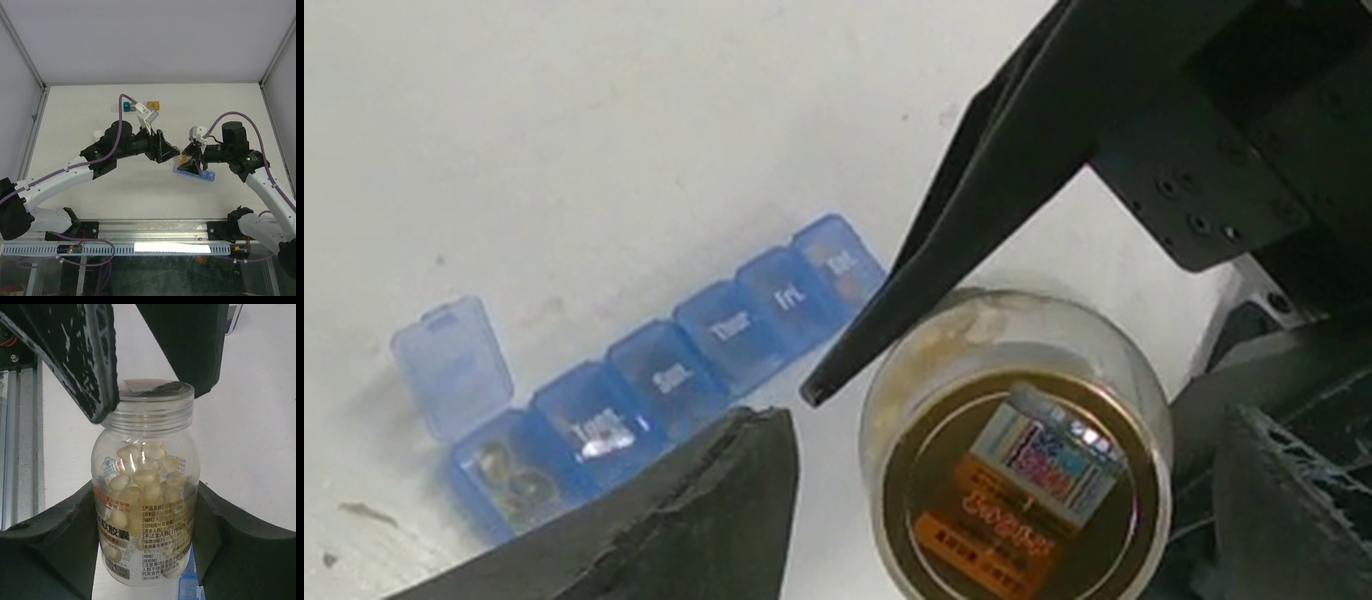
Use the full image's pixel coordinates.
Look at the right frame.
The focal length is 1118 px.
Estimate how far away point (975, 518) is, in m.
0.146
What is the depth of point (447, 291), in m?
0.366
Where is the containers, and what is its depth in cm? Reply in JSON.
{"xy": [657, 387], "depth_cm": 36.9}
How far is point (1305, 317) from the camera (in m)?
0.229
